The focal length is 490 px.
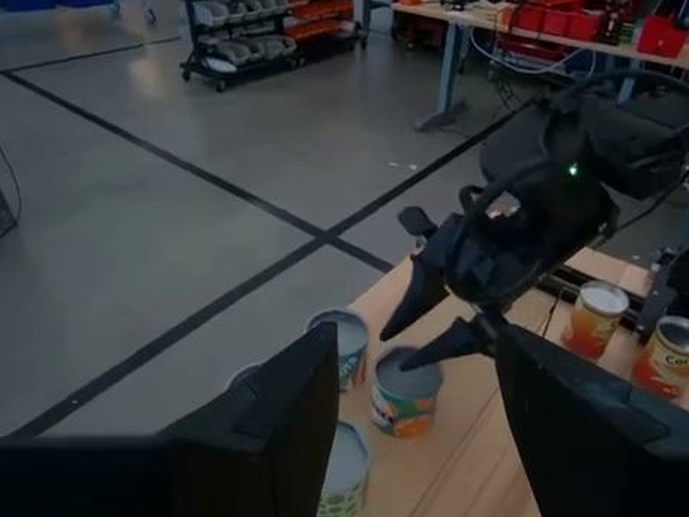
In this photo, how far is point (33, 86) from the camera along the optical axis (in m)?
4.036

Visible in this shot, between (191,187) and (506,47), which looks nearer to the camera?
(191,187)

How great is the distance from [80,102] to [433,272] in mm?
4162

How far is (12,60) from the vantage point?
4.465 metres

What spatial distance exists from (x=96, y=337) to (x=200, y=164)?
57.68 inches

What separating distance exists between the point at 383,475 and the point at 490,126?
3.663 meters

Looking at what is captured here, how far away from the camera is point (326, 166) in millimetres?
3138

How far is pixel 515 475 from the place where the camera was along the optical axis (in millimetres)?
568

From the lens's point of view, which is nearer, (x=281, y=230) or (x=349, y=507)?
(x=349, y=507)

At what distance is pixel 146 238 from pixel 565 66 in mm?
3135

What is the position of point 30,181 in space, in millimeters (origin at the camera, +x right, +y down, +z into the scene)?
(-1756, -433, 2862)

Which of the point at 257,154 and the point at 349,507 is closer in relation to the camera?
the point at 349,507

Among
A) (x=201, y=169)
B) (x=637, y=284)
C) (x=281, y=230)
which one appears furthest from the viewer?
(x=201, y=169)

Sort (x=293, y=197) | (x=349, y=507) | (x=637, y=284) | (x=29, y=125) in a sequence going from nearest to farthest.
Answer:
(x=349, y=507)
(x=637, y=284)
(x=293, y=197)
(x=29, y=125)

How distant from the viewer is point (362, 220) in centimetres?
264.8

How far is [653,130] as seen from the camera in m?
0.339

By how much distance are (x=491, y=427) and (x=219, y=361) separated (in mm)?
1398

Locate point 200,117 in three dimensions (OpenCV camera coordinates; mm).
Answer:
(-1053, -1031, 3675)

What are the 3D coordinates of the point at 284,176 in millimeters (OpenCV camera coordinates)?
(-360, -497, 3010)

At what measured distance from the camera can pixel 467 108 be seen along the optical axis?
397.1 centimetres

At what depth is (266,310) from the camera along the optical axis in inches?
81.48

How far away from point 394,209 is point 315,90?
1.953 meters

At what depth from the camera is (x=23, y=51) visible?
465.9cm
